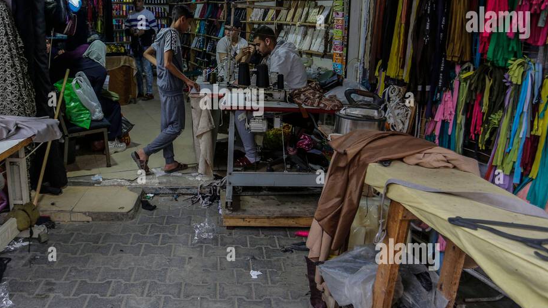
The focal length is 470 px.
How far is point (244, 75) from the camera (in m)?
5.332
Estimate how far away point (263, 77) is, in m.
5.176
